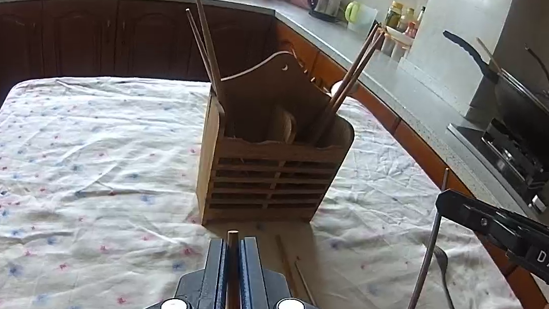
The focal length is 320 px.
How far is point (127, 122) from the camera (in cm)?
47.9
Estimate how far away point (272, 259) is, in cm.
33.3
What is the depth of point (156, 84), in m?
0.588
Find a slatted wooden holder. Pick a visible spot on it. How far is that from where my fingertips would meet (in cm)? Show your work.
Where the fingertips would meet: at (228, 248), depth ≈ 13.1 cm
Slatted wooden holder: at (251, 177), depth ≈ 32.1 cm
Ahead = object depth - fingertip depth = 32.1 - 13.1 = 19.0 cm
Right of the fingertips ≈ 2.3 cm
Down from the fingertips ≈ -2.2 cm
Straight-line distance = sqrt(ahead^2 + right^2 + down^2) = sqrt(19.0^2 + 2.3^2 + (-2.2)^2) = 19.3 cm
